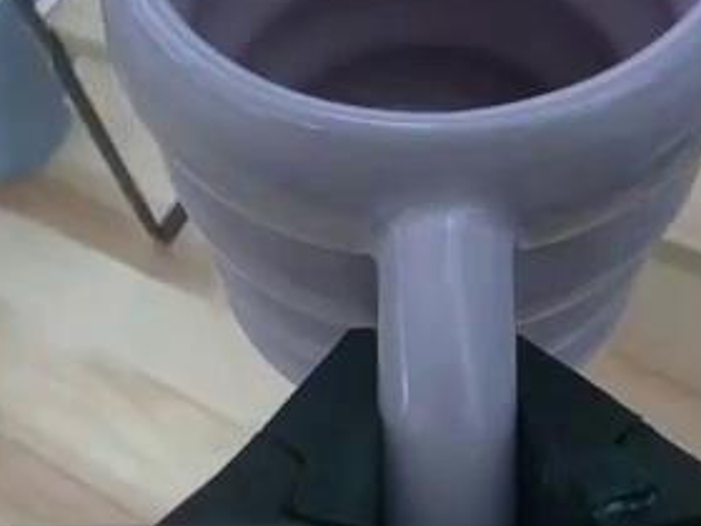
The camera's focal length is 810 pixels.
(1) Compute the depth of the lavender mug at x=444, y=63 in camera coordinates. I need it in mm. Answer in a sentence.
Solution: The lavender mug at x=444, y=63 sits about 160 mm away.
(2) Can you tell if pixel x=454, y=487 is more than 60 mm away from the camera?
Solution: yep
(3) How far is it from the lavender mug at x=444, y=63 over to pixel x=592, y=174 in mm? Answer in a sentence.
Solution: It comes to 81 mm.
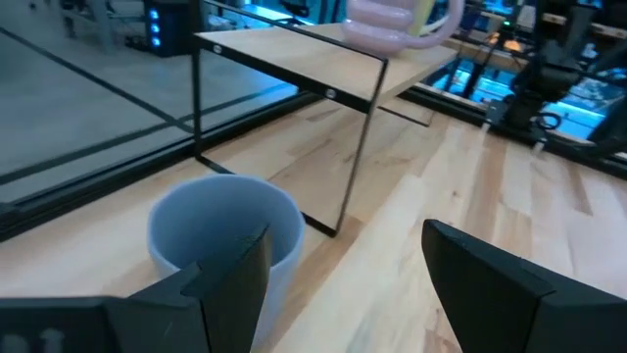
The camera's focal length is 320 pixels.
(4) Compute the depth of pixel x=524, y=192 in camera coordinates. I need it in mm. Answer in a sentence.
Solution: Pixel x=524, y=192 sits about 487 mm away.
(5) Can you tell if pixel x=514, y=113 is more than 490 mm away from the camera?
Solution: yep
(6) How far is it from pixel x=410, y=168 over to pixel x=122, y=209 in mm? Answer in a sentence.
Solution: It comes to 379 mm.
